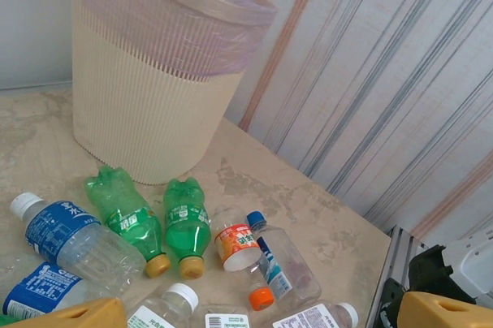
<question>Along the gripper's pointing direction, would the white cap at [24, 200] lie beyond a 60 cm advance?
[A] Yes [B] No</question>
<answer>B</answer>
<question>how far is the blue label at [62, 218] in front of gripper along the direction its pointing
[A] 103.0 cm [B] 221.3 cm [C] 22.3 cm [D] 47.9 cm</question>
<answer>C</answer>
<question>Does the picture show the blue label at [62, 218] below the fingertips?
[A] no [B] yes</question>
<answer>A</answer>
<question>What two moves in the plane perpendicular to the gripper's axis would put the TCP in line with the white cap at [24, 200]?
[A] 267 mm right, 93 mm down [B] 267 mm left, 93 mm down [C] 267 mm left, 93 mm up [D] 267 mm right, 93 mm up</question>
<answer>B</answer>
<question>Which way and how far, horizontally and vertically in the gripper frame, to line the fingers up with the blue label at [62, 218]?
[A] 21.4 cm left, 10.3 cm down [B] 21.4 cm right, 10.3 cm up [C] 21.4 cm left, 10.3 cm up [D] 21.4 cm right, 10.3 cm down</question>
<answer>A</answer>
